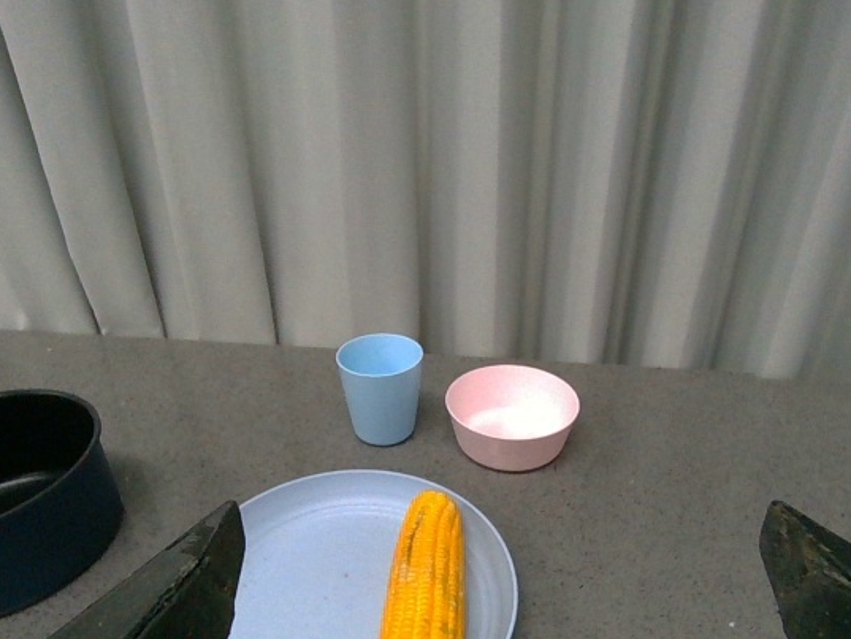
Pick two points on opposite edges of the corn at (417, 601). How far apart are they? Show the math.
Actual size ~ 4.8 cm
Opposite edges: (386, 597), (465, 608)
Size in pixels = sqrt((465 - 386)**2 + (608 - 597)**2) = 80 px
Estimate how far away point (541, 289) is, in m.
0.711
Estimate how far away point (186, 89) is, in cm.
60.5
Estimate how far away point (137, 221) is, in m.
0.722
